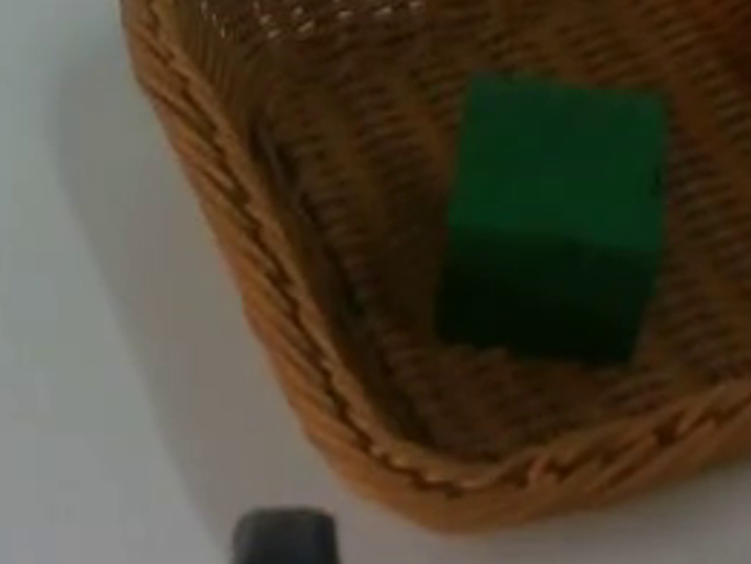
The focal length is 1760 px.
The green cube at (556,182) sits 41.3 centimetres from the camera.
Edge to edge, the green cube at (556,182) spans 4.8 centimetres.
